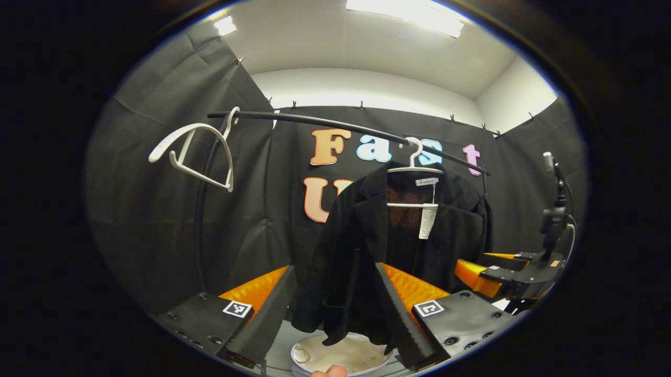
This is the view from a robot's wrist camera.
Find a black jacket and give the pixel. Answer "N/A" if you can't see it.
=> (403, 246)
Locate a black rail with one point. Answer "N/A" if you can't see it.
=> (335, 123)
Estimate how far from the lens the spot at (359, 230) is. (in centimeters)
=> 35.2 cm
